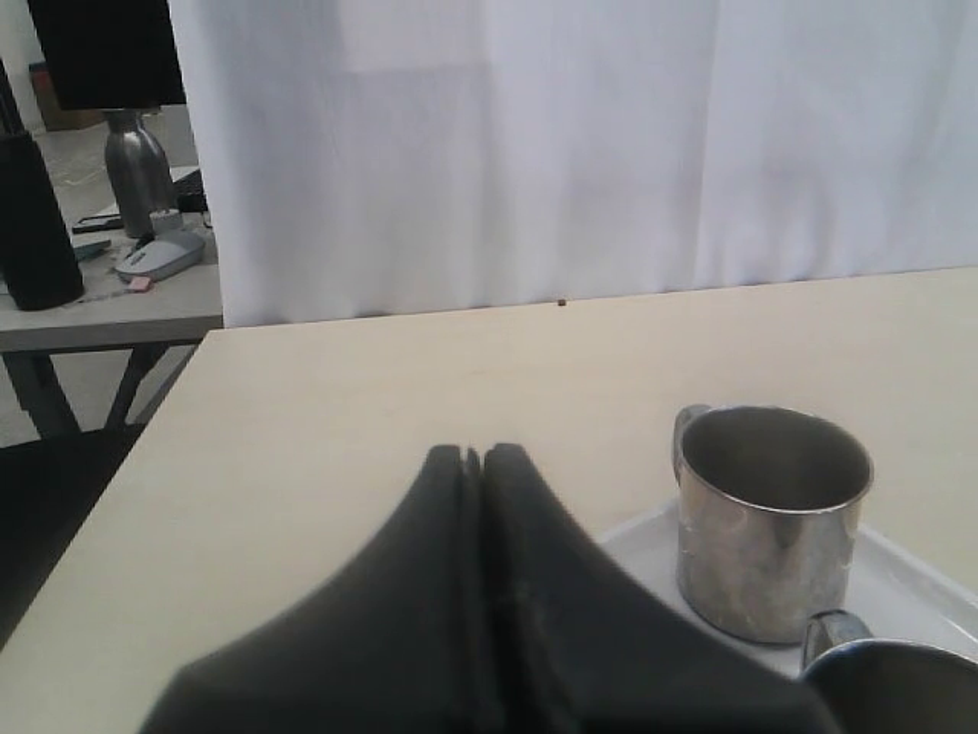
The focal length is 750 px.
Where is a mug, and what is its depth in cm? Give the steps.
Position in the image: (775, 480)
Opposite edges: (768, 643), (773, 407)
Span in the image = √((773 - 768)² + (643 - 407)²) = 236 px
Physical span ≈ 10.9 cm
Depth = focal length · physical span / span in the image = 750 · 10.9 / 236 = 34.6 cm
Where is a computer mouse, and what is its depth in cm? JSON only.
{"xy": [174, 251], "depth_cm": 96.3}
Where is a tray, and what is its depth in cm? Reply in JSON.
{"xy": [902, 597], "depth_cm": 37.2}
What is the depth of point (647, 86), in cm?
61.3
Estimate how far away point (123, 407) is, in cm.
107.7
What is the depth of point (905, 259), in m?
0.705
